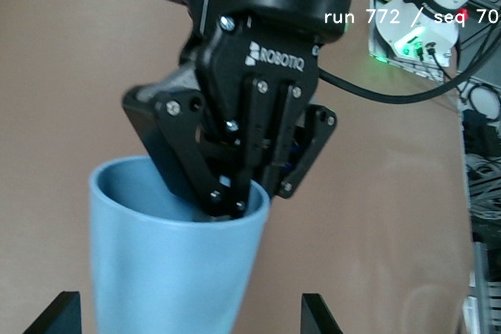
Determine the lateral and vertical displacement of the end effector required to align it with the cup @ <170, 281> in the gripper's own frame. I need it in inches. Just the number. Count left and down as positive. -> 0.3, -0.5
